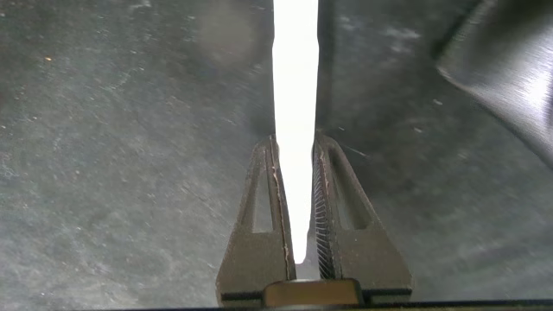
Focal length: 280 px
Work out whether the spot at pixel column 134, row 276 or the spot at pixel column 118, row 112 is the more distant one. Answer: The spot at pixel column 134, row 276.
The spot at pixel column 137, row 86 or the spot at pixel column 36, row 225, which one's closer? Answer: The spot at pixel column 137, row 86.
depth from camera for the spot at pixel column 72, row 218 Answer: Around 17.0cm.
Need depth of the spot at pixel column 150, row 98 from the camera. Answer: Around 12.4cm.
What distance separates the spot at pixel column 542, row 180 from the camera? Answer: Around 14.5cm.
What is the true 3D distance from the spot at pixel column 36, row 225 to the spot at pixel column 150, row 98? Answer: Around 12.8cm.
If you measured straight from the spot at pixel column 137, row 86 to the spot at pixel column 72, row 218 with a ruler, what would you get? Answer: Around 10.6cm.
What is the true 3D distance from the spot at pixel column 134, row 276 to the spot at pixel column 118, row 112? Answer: Around 13.7cm.
